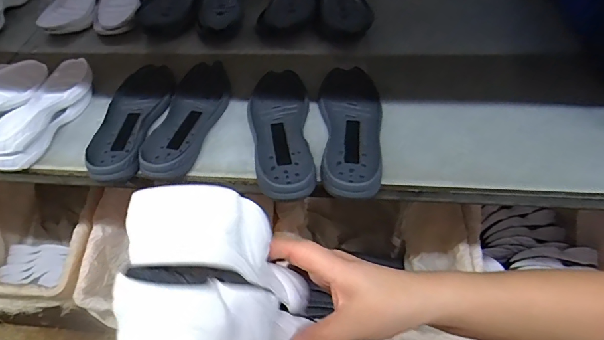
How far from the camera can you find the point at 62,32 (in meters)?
0.91

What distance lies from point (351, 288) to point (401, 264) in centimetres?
102.9

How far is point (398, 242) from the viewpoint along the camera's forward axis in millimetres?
1347

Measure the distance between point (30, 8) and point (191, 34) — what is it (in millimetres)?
483

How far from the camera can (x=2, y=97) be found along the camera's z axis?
723mm

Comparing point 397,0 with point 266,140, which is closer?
point 266,140

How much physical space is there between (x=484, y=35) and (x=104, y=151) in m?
0.77

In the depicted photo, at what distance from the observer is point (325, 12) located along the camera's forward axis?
2.877 ft

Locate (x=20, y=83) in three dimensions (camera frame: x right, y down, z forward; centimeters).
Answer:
(-55.3, -17.0, 74.0)

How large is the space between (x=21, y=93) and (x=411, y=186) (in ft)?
2.42

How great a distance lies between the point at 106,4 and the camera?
0.95 meters

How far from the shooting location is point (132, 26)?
876 mm

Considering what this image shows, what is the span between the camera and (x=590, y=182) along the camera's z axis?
2.048 feet

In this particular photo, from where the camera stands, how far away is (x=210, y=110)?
2.400 ft

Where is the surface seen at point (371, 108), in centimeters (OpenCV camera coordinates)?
(12.0, -10.8, 72.1)

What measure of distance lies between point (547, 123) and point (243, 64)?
575mm

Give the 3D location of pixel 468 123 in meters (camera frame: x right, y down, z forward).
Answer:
(0.284, -0.080, 0.724)

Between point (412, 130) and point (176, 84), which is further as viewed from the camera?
point (176, 84)

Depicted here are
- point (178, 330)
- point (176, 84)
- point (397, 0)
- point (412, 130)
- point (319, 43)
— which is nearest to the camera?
point (178, 330)

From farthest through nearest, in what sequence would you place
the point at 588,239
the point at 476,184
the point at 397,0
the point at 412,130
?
the point at 588,239
the point at 397,0
the point at 412,130
the point at 476,184

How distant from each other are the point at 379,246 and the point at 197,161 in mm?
882

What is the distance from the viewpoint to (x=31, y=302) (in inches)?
39.69
